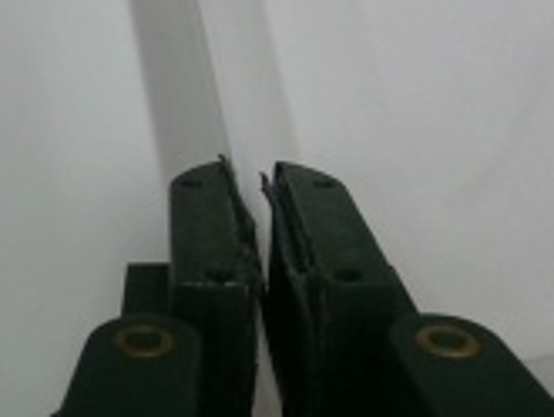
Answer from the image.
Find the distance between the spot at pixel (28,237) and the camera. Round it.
19 centimeters

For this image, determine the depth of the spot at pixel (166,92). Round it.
20 centimeters

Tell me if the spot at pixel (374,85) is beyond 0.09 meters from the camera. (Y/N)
Y

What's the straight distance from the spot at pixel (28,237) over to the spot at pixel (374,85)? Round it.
10 centimeters

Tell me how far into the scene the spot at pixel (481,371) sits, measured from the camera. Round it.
7 centimeters

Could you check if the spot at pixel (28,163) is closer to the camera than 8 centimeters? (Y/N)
N

